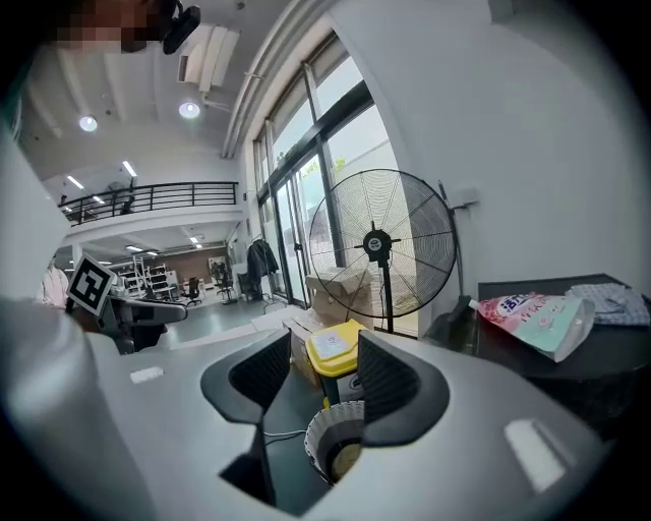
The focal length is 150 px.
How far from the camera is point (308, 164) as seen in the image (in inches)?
81.38

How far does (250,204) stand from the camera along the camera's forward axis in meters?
3.595

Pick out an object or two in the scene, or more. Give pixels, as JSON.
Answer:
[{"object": "basket", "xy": [329, 432]}]

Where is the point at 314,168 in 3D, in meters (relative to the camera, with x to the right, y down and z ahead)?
(-0.094, -1.218, 1.977)

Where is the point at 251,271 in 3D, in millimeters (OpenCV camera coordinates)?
(-1429, 318, 2981)

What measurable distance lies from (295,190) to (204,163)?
3.764 m

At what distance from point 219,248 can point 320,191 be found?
547.0 cm

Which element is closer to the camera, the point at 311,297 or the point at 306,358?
the point at 306,358

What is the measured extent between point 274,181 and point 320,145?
143.1cm

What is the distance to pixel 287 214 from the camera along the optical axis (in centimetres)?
270.4

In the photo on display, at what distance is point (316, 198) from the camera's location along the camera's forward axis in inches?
79.86

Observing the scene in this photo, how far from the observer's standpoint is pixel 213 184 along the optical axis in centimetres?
379.4

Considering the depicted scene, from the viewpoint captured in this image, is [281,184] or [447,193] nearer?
[447,193]

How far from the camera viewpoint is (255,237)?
3.600 meters

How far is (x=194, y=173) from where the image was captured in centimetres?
341.6

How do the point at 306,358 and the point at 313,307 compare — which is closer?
the point at 306,358

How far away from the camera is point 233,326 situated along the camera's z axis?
2.313m

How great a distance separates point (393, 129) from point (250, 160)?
3.983m
